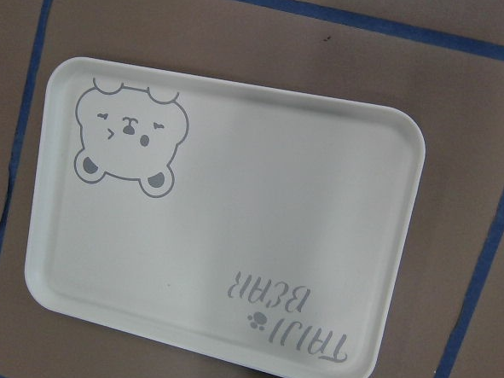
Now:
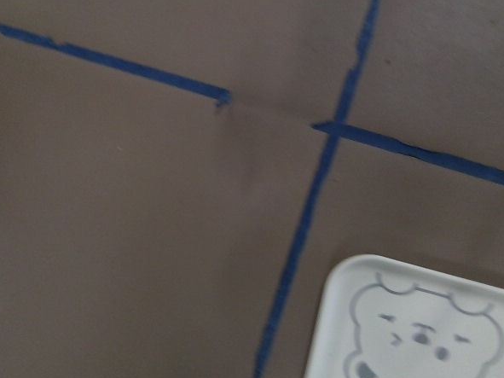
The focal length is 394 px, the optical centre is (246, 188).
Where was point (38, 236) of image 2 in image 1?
out of view
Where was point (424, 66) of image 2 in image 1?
out of view
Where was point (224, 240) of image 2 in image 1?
out of view
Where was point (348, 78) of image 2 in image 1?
out of view
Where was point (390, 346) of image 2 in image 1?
[106, 140]
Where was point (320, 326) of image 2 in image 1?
[50, 129]
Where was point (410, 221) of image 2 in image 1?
[116, 30]
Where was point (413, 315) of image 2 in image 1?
[121, 111]
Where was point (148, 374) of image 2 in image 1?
out of view
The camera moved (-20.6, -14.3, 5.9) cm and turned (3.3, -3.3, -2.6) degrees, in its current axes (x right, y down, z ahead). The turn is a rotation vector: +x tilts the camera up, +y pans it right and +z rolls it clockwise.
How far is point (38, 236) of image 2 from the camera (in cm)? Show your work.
Match in image 1: out of view, so can't triangulate
Depth by eye ≈ 37.1 cm
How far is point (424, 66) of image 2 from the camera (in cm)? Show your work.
Match in image 1: out of view, so can't triangulate
Depth by eye ≈ 28.6 cm
